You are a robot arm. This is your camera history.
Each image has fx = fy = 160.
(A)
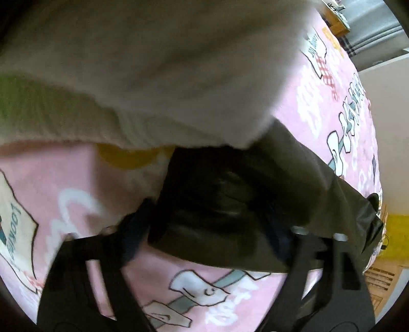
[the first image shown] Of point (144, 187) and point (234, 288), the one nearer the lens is point (144, 187).
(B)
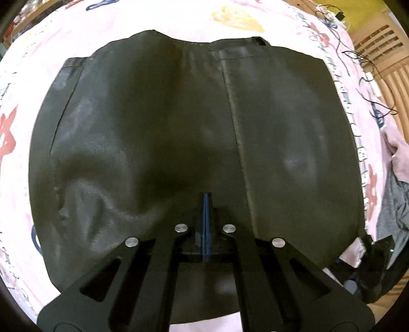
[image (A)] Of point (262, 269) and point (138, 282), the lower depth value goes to point (138, 282).
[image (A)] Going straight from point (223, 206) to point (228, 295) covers 0.112 m.
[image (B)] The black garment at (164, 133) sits 0.147 m from the camera.
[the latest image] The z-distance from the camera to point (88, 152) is 0.129 m.
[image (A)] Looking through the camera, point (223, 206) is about 0.119 m away.
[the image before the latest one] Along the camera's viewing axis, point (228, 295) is 0.126 m out.
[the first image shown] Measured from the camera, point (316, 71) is 0.184 m away.
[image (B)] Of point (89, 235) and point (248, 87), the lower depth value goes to point (89, 235).
